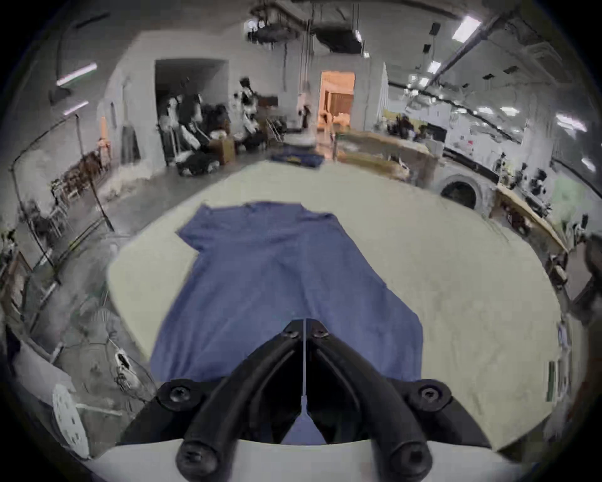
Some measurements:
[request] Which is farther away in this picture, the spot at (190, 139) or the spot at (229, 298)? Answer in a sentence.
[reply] Of the spot at (190, 139) and the spot at (229, 298), the camera is farther from the spot at (190, 139).
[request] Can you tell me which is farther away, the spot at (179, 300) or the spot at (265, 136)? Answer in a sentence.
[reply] For the spot at (179, 300) versus the spot at (265, 136), the deeper object is the spot at (265, 136).
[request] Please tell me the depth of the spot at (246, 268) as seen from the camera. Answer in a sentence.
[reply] As far as I can tell, the spot at (246, 268) is 34 cm from the camera.
